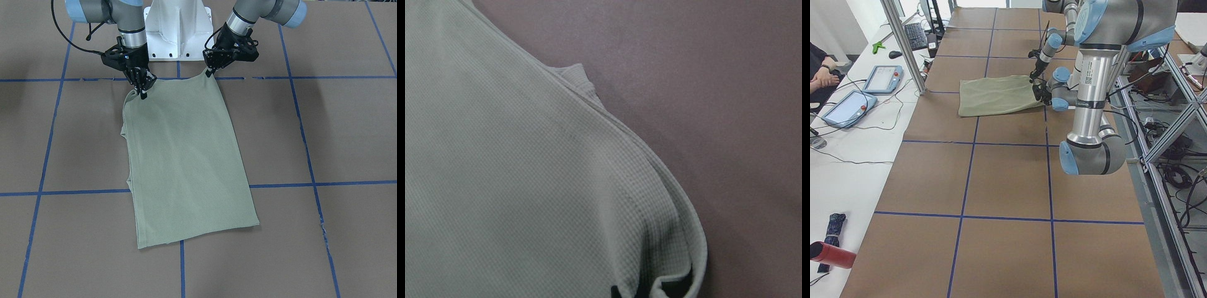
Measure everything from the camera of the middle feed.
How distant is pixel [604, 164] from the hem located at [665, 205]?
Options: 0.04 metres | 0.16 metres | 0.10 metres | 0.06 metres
0.04 metres
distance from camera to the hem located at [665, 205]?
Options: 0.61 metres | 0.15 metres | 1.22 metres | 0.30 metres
0.15 metres
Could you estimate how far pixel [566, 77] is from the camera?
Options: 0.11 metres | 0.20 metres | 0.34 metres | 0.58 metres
0.20 metres
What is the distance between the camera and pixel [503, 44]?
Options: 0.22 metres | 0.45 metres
0.22 metres
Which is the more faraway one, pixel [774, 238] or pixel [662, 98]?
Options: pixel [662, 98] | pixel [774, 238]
pixel [662, 98]
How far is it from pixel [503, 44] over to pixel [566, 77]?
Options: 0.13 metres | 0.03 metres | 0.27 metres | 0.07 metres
0.07 metres
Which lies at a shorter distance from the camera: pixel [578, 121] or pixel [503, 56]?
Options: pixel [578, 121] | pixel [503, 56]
pixel [578, 121]
